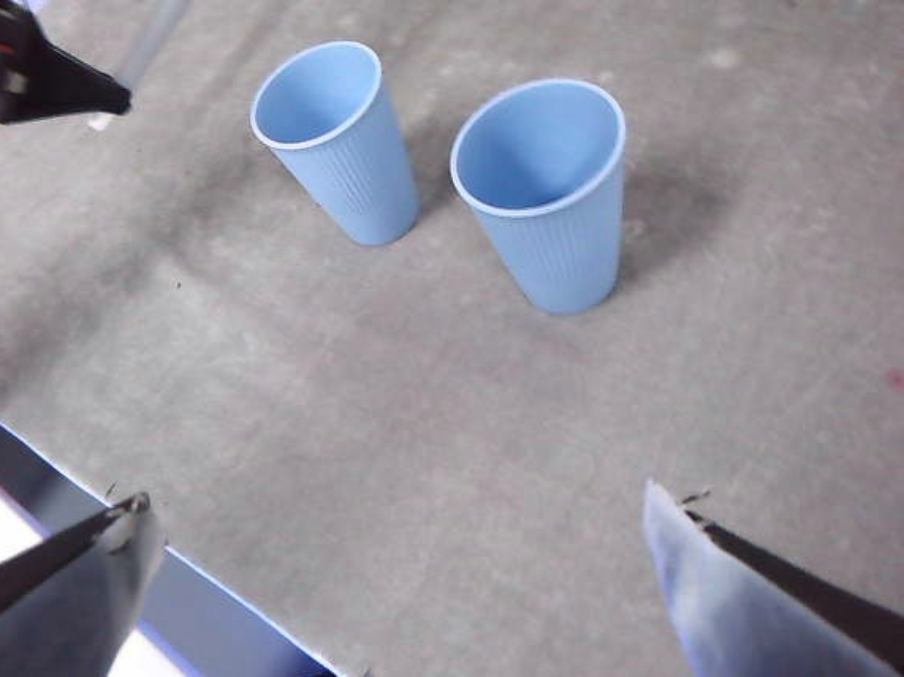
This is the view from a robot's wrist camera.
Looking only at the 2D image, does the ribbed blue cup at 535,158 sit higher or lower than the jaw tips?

In the 2D image, the ribbed blue cup at 535,158 appears higher than the jaw tips.

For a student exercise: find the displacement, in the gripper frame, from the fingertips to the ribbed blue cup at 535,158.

Travel 69 millimeters right, 43 millimeters up and 287 millimeters forward.

